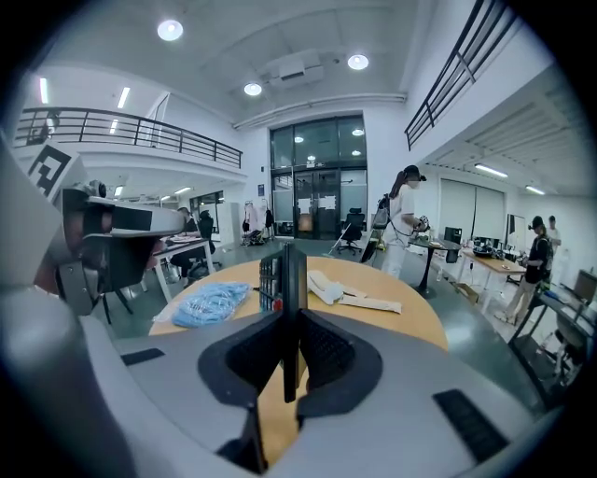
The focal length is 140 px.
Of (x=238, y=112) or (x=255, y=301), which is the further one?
(x=238, y=112)

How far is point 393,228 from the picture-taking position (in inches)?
50.23

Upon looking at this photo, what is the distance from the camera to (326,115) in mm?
3746

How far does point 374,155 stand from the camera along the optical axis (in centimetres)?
358.1

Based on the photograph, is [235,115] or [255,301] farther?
[235,115]

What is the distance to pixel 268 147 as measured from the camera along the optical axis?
457.3 cm

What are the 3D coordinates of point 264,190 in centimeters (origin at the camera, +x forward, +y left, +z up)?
(478.8, 119.1, 171.5)

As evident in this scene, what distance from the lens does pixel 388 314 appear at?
37.1 centimetres

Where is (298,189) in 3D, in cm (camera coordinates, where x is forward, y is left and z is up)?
(478.6, -3.5, 172.6)

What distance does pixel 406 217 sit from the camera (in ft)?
3.76

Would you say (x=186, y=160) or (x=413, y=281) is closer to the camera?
(x=413, y=281)

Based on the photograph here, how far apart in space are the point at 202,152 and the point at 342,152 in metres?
4.33

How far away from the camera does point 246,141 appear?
4.65 metres

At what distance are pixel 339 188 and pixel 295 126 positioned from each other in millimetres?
2882

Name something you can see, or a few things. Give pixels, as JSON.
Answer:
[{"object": "calculator", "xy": [279, 271]}]

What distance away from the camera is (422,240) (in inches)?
57.21

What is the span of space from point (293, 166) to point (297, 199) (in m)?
1.19

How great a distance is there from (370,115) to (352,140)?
3.467 ft
